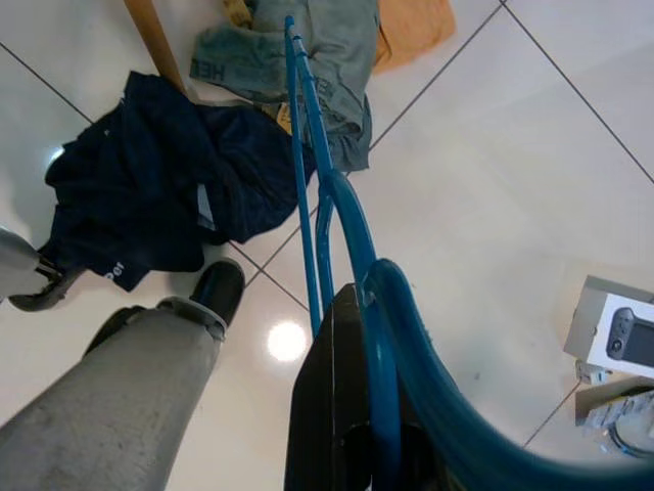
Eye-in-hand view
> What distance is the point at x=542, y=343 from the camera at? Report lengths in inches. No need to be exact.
29 in.
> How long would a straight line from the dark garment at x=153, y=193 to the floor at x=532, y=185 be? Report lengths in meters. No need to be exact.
0.60 m.
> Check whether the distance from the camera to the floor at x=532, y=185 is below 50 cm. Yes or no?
No.
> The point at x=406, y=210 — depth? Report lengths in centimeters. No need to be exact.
67 cm.
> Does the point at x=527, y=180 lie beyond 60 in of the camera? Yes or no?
No.
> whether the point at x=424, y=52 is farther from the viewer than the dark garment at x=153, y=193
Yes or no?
Yes.
